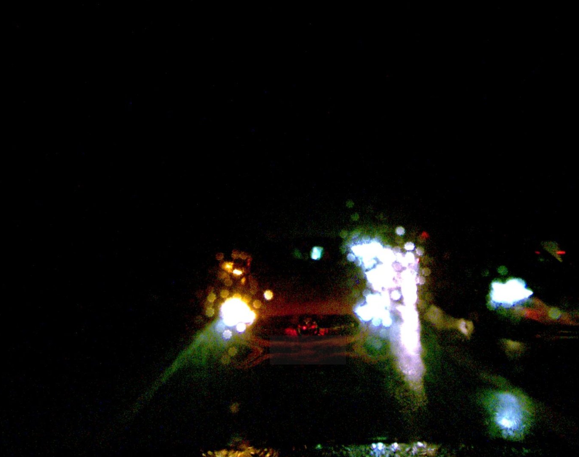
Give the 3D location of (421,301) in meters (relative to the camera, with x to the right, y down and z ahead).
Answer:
(2.71, 1.50, 7.71)

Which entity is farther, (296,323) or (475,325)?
(475,325)

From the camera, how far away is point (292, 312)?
3.90 m

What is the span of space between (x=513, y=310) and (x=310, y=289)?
8.54 ft

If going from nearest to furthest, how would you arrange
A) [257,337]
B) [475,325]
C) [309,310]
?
[257,337], [309,310], [475,325]

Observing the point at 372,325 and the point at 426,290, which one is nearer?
the point at 372,325

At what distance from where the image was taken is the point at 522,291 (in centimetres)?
465

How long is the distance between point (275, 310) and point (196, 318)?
13.6 feet

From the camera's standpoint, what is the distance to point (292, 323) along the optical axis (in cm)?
372

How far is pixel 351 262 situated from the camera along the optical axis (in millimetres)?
5341

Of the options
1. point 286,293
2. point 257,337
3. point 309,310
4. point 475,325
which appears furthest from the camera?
point 475,325

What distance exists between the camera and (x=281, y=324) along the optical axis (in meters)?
3.77

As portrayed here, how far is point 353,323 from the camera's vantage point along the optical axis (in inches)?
151

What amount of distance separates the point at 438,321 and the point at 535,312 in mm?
2701

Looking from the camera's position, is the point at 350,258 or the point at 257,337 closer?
the point at 257,337

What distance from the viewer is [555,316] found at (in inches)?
172

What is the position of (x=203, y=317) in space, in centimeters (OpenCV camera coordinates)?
(-165, 171, 764)

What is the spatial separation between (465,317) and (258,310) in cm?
330

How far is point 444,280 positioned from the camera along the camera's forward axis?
6.28m

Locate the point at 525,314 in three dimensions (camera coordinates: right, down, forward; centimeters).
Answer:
(290, 106, 449)

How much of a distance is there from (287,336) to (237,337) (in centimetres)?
60

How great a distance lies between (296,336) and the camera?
3.70m

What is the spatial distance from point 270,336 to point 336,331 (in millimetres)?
647
